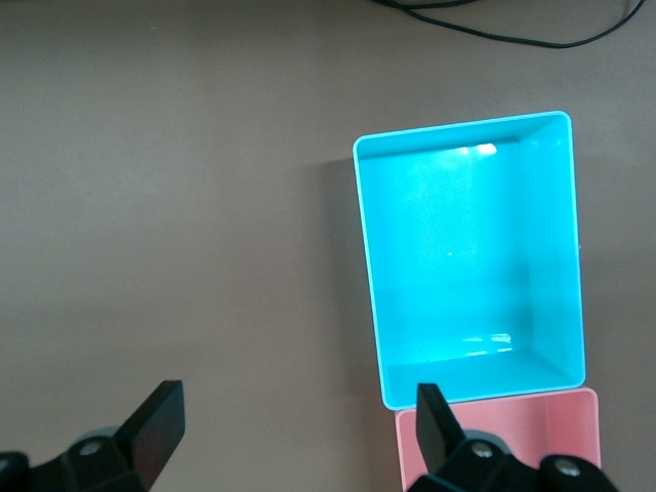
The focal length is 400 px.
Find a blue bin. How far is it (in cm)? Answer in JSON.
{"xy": [467, 204], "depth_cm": 54.0}
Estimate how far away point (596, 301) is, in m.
0.554
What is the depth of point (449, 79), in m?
0.525
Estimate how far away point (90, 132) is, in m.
0.532
